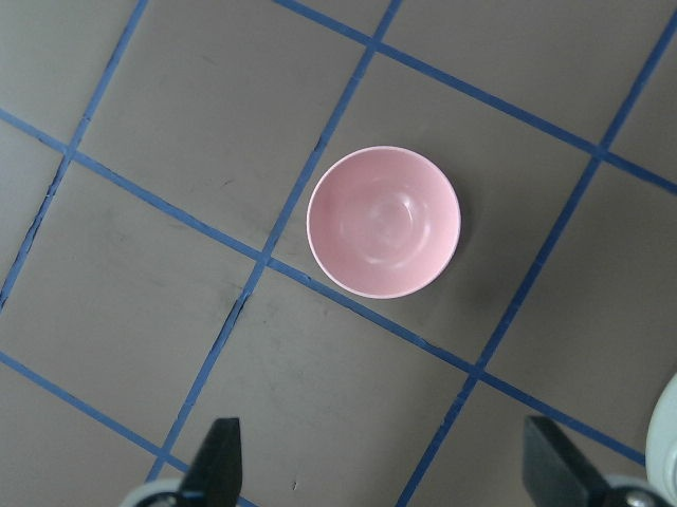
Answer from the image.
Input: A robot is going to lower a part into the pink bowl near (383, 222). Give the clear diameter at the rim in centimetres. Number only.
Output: 13
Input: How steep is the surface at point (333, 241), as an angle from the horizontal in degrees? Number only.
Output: 63
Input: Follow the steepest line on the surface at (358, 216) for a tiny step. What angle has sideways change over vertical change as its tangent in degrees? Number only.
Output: 86
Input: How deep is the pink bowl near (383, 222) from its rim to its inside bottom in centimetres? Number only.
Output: 5
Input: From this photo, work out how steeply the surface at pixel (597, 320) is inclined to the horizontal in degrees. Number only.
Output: 0
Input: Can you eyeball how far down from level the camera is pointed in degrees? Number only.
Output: 82
